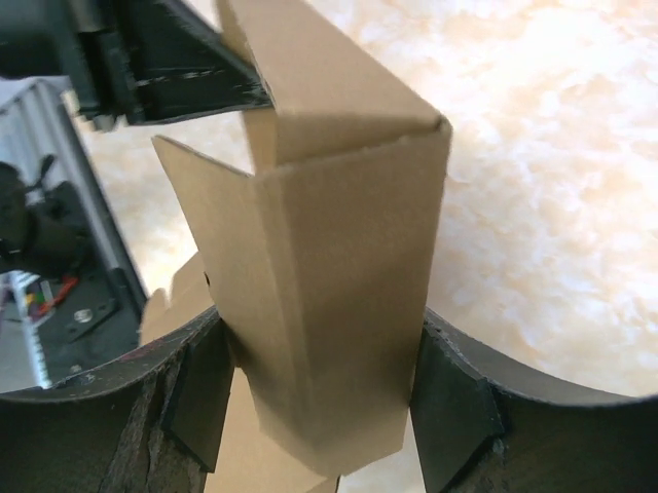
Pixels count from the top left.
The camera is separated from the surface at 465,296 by 323 mm.
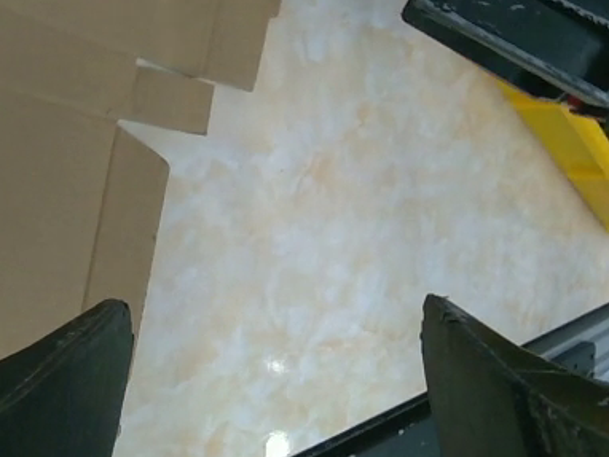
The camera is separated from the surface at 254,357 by 351 mm.
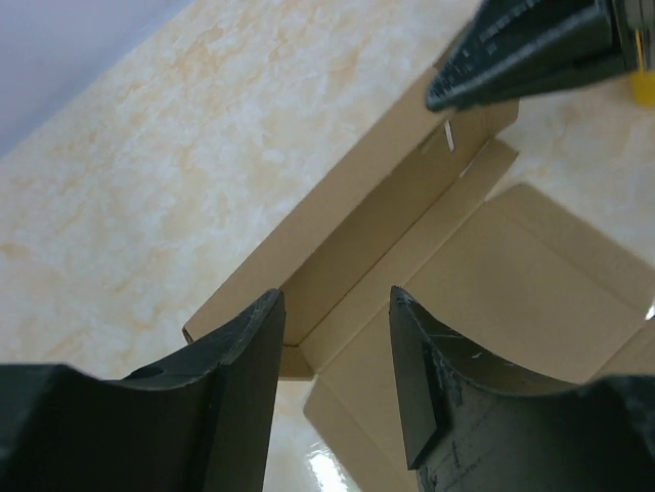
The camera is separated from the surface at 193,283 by 387 mm.
